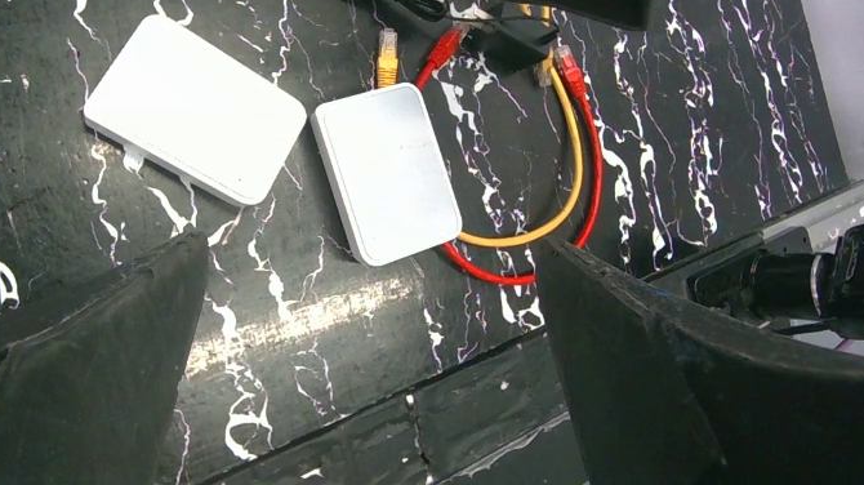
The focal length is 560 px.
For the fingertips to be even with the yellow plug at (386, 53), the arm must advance 8.8 inches.
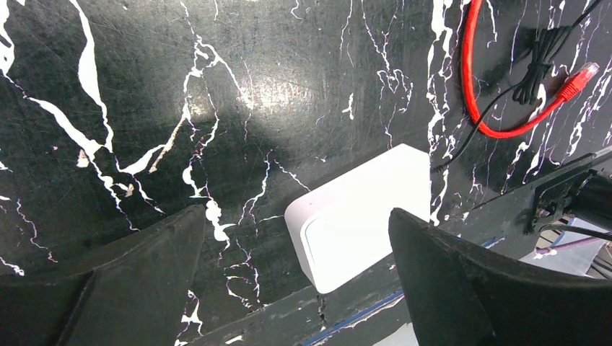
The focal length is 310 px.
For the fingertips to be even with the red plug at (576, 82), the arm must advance 6.8 inches.
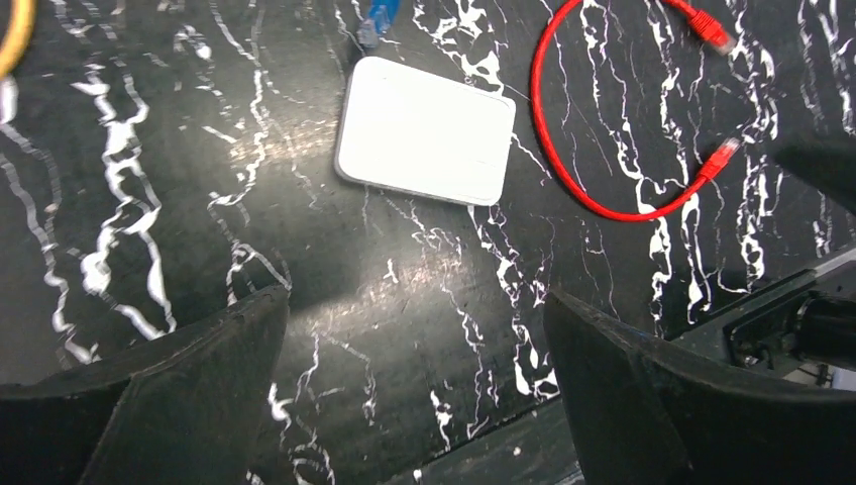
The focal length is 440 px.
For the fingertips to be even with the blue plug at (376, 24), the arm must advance 6.0 inches.
